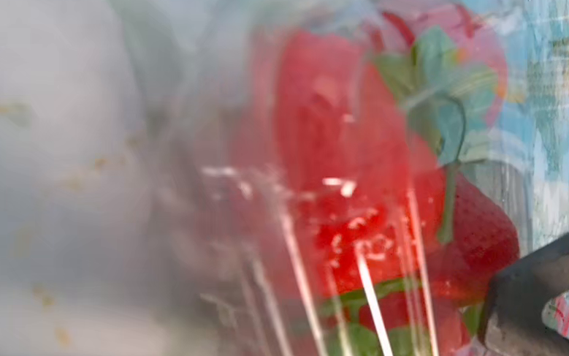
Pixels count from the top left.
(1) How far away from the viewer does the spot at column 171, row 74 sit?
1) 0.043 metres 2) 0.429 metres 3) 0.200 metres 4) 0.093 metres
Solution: 4
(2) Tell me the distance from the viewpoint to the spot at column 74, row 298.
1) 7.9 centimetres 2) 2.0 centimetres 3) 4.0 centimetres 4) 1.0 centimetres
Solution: 1
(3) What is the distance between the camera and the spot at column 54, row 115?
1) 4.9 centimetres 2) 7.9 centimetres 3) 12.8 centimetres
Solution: 2
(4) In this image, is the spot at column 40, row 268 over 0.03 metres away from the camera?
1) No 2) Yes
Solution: 2
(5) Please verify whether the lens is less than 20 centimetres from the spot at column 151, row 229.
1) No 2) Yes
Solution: 2
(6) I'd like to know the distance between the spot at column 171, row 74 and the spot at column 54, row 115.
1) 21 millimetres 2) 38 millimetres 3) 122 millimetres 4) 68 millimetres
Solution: 1
